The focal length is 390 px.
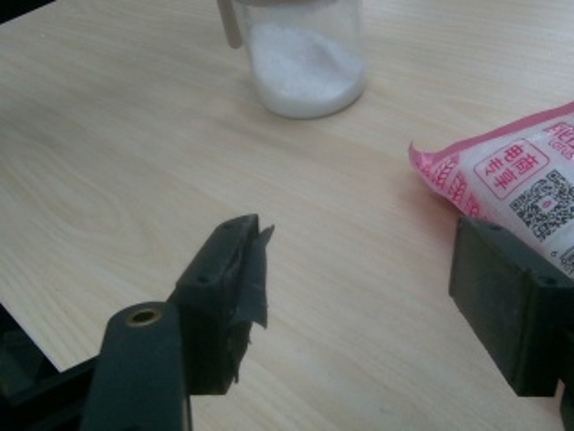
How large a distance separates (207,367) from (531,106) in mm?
253

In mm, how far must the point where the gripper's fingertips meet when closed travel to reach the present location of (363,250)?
79

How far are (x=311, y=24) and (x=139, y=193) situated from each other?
0.142 meters

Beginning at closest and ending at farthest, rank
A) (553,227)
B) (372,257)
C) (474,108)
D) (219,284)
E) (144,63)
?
(219,284), (553,227), (372,257), (474,108), (144,63)

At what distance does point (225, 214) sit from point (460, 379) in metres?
0.141

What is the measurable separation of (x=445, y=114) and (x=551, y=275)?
0.658 feet

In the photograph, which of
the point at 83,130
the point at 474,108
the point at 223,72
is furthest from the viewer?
the point at 223,72

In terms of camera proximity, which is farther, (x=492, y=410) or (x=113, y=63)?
(x=113, y=63)

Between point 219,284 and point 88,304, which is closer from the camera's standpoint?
point 219,284

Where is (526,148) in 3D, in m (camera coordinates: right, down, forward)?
(0.099, -0.028, 0.153)

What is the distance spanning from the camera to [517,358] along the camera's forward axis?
0.228ft

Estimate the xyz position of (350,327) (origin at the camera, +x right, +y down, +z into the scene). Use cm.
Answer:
(2.7, 4.7, 16.3)

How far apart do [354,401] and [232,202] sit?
125mm

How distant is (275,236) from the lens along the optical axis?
0.666ft

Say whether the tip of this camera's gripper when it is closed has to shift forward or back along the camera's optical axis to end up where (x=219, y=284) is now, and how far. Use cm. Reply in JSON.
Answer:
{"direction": "back", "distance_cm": 4.0}

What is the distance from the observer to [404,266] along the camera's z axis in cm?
17.7

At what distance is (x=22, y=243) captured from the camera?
0.234 meters

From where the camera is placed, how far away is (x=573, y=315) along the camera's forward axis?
0.211 feet

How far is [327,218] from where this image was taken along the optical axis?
20.5 centimetres

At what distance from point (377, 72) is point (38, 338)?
0.266 metres

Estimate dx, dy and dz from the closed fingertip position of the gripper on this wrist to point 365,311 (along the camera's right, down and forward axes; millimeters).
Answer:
(16, 33, 55)

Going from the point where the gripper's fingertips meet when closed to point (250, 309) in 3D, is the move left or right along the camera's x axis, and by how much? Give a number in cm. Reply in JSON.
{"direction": "left", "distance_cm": 2.6}

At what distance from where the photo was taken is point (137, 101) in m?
0.318

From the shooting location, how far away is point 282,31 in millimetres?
219

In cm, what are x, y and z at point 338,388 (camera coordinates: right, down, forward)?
(2.0, 6.7, 14.8)

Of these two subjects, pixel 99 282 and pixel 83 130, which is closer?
pixel 99 282

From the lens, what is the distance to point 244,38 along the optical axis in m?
0.245
